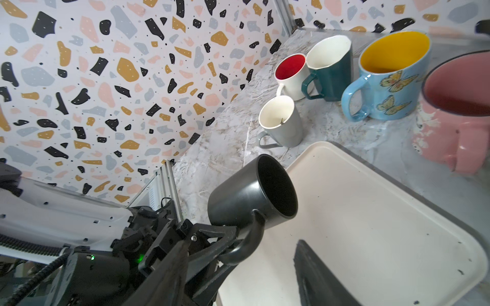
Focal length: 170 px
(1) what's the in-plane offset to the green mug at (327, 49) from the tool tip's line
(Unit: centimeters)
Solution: 19.0 cm right and 10.5 cm up
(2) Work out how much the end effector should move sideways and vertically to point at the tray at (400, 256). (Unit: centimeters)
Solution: 22.4 cm right and 14.2 cm down
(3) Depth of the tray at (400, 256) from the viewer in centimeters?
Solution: ~23.8 cm
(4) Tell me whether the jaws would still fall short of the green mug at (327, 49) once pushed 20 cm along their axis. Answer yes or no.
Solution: yes
